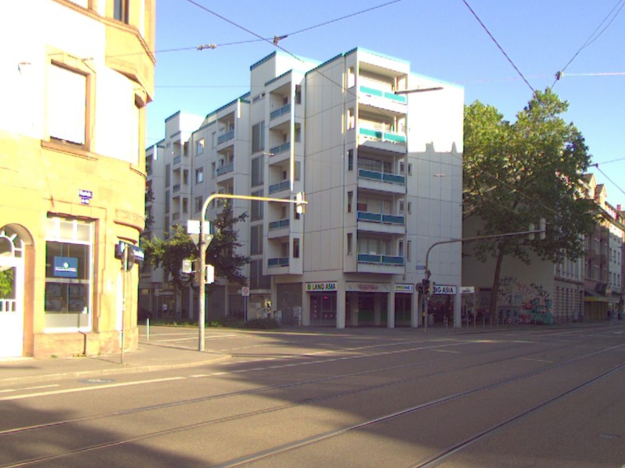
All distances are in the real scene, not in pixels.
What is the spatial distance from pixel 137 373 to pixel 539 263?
56.1 m

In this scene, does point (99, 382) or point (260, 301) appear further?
point (260, 301)

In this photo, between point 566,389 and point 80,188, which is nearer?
point 566,389

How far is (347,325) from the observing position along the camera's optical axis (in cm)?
4077

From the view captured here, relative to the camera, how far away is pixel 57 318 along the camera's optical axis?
1589cm

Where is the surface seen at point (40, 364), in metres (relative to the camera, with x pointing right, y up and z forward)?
(-5.67, -2.61, 12.96)

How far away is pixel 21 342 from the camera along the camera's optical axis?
1498 cm

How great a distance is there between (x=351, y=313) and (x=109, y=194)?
34901 millimetres

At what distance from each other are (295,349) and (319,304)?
29.2 meters

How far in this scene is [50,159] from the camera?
1571 centimetres

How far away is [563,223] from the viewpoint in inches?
2247

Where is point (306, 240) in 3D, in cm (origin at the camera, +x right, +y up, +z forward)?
(-50, -51, 4770)

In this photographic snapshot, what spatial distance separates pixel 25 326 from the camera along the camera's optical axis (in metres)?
14.9

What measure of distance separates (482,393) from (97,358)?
8526mm

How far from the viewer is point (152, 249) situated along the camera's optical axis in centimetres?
5180

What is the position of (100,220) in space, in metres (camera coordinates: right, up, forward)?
(-5.66, 0.36, 16.95)

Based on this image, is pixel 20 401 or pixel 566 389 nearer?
pixel 20 401

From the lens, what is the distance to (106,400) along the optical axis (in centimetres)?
894

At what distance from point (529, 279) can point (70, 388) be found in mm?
58309

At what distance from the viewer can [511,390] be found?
11.1 metres

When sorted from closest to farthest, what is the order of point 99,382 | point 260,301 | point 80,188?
point 99,382 < point 80,188 < point 260,301

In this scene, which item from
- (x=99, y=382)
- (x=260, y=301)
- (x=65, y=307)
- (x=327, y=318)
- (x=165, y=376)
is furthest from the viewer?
(x=327, y=318)

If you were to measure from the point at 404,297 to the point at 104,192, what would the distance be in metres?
39.8
